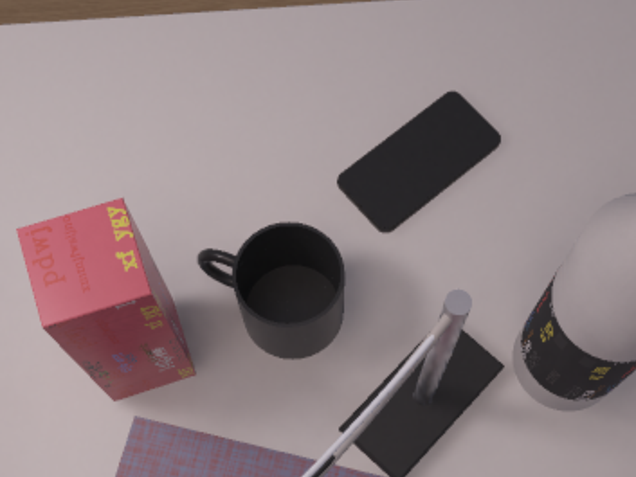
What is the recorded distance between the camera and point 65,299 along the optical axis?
23.94 inches

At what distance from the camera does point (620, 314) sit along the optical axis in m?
0.566

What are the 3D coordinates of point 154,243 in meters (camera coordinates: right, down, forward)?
(-0.139, 0.005, 0.842)

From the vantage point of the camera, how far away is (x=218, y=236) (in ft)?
2.767

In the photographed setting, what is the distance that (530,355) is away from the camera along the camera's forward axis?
0.734 metres

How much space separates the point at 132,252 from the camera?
61.9 centimetres

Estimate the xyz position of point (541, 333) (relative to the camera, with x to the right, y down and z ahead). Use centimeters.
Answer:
(16.1, 6.9, 69.2)

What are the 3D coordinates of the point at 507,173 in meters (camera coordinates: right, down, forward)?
(0.167, -0.057, 0.862)

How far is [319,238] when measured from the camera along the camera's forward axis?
75.2 cm

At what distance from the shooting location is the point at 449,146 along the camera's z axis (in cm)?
86.4

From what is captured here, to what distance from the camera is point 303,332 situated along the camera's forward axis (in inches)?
28.90

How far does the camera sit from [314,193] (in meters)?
0.858
